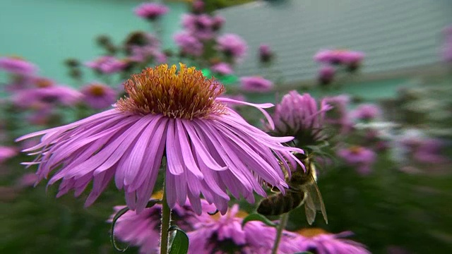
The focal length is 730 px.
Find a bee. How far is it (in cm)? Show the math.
Pixel: (296, 193)
Opposite edges: (262, 214), (316, 177)
Apparent span = √((316 - 262)² + (214 - 177)²) = 65 px
Real span ≈ 1.1 cm
Depth = focal length · real span / apparent span = 730 · 1.1 / 65 = 12.4 cm
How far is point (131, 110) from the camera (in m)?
0.110
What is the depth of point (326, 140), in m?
0.135
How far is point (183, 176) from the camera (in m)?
0.093
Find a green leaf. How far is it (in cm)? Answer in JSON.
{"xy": [112, 231], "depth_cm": 9.6}
